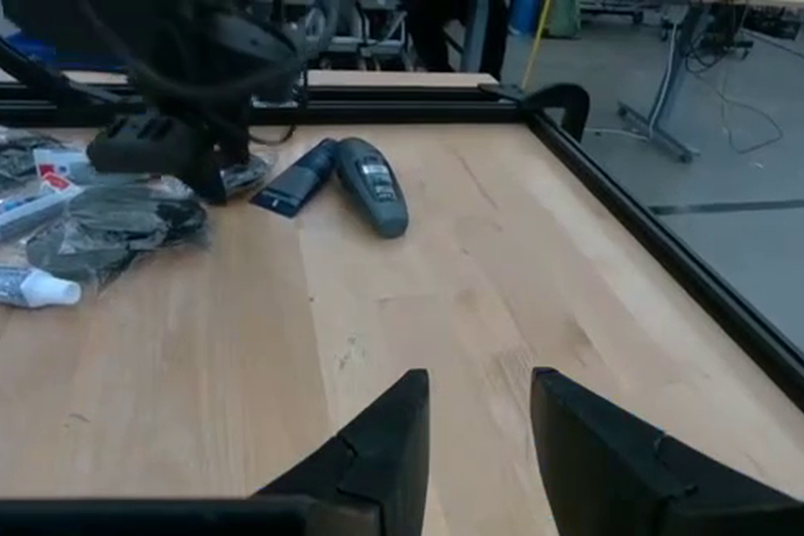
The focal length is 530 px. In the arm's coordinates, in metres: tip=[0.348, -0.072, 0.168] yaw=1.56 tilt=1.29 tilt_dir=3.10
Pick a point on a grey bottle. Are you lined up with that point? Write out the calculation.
Grey bottle: pixel (372, 186)
Where the gripper would land if lowered vertically: below the image
Gap right in the image ≈ -0.048 m
Gap up in the image ≈ 0.340 m
Image right, in the arm's axes = (cos(yaw), sin(yaw)) = (cos(1.56), sin(1.56)) = (0.011, 1.000)
Image up, in the arm's axes = (-sin(yaw), cos(yaw)) = (-1.000, 0.011)
Move = gap right × image right + gap up × image up = -0.048 × (0.011, 1.000) + 0.340 × (-1.000, 0.011) = (-0.341, -0.044) m
Target = tip + move = (0.348, -0.072) + (-0.341, -0.044) = (0.007, -0.116) m
Distance to move = √((-0.341)² + (-0.044)²) = 0.344 m
Lined up (within 0.02 m)? 0.344 ≥ 0.02, so no
